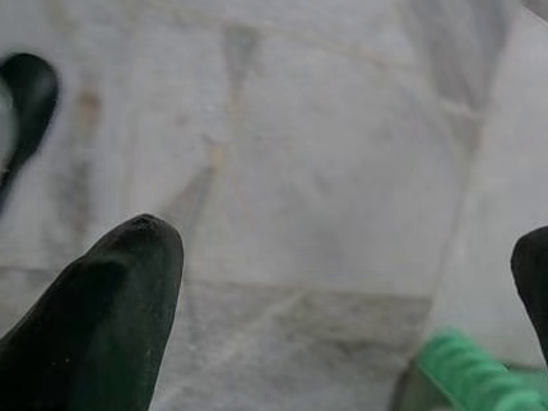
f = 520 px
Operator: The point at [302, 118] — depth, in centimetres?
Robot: 65.1
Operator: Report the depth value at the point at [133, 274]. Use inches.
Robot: 3.0
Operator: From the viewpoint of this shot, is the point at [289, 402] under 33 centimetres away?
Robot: No
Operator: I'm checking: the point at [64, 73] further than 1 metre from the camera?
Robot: No
